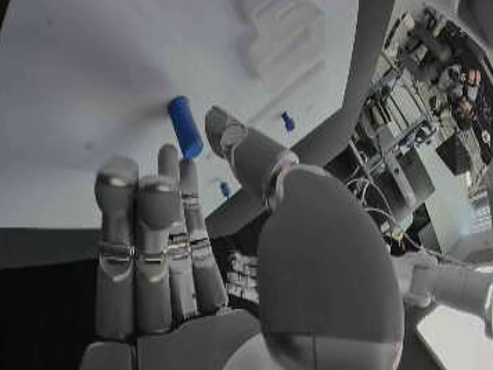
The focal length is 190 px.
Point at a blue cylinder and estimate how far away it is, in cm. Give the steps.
Position in the image: (189, 139)
Edges: (175, 97), (195, 157)
Size in the image = √((195 - 175)² + (157 - 97)²) = 63 px
Real size ≈ 4.4 cm
Depth = focal length × real size / size in the image = 190 × 4.4 / 63 = 13.3 cm
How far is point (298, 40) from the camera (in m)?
0.146
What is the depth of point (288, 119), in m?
0.225
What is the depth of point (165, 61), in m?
0.111
